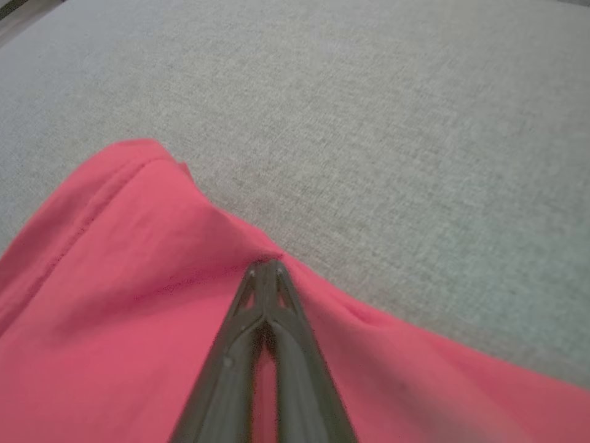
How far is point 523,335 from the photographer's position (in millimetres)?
91

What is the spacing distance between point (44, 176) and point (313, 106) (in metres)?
0.171

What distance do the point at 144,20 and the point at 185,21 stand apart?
0.054 m

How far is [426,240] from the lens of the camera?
0.112 m

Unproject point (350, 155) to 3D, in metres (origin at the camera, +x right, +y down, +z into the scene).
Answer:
(0.024, -0.029, 0.139)

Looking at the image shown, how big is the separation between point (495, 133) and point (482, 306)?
0.250 feet

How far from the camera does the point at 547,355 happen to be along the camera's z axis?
8.8cm

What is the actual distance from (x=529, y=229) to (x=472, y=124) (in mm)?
53

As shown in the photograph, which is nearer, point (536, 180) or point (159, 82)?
point (536, 180)

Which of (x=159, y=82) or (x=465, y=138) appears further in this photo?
(x=159, y=82)

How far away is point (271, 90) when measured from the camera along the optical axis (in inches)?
6.86

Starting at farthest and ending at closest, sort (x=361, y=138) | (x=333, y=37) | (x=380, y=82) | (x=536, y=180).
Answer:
(x=333, y=37) > (x=380, y=82) > (x=361, y=138) > (x=536, y=180)

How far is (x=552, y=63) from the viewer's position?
6.18 inches

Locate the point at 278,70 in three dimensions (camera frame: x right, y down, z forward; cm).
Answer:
(-1.0, -8.9, 18.5)

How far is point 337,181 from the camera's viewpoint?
132 mm

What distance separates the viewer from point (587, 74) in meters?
0.149

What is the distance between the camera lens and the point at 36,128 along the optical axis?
0.684ft

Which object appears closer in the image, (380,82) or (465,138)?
(465,138)

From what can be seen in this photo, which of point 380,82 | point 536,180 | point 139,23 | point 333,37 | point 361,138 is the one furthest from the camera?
point 139,23

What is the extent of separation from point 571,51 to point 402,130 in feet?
0.328

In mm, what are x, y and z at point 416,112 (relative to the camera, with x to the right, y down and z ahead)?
(55, -49, 147)

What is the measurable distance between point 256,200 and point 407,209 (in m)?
0.061

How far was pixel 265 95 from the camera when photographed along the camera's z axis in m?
0.173
